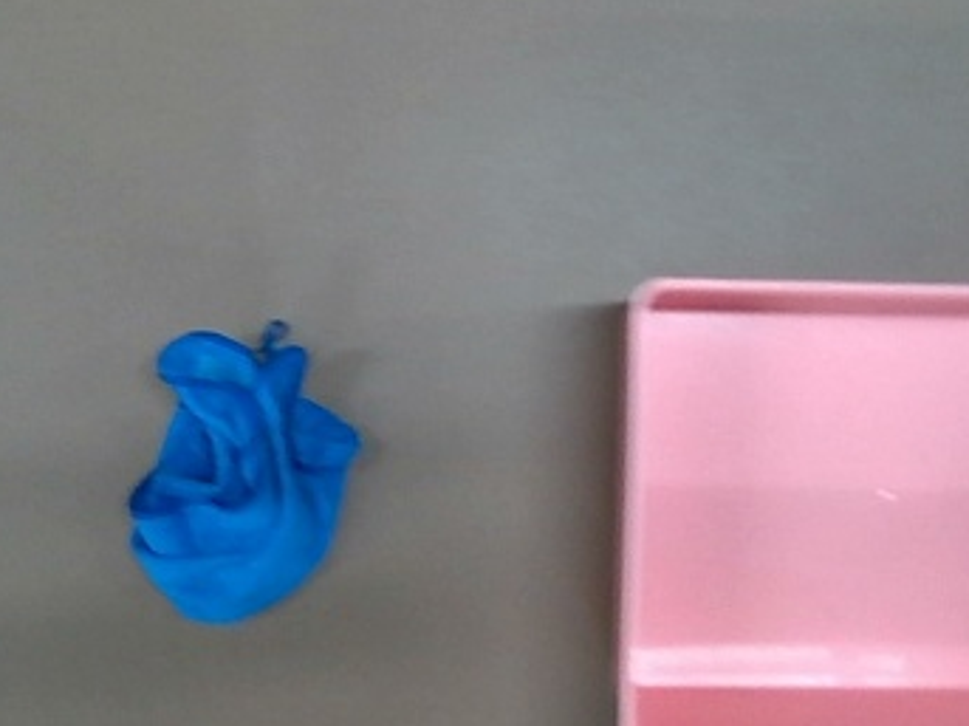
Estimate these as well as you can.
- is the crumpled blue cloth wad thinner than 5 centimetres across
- No.
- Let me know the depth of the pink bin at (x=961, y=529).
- 61.7 centimetres.
